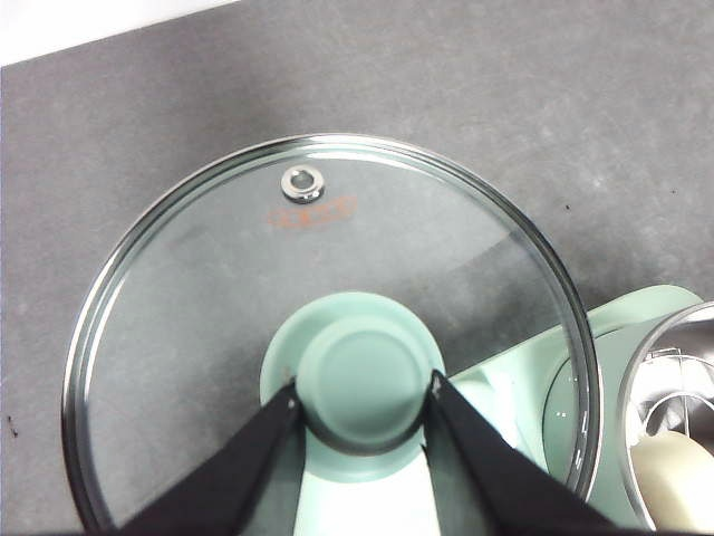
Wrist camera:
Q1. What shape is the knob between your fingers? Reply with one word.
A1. Round

Q2. What is the true 3D distance from the point @ (672, 471) to pixel (231, 288)? Round it.
A2. approx. 30cm

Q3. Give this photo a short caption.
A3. Gripper at a lid's green knob

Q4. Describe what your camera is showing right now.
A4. A round glass lid with a mint green knob is between my dark gripper fingers above a grey surface, with a mint green metal-lined pot holding a rounded cream-coloured item at the right.

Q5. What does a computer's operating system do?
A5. It manages the computer's hardware and lets other programs run on it.

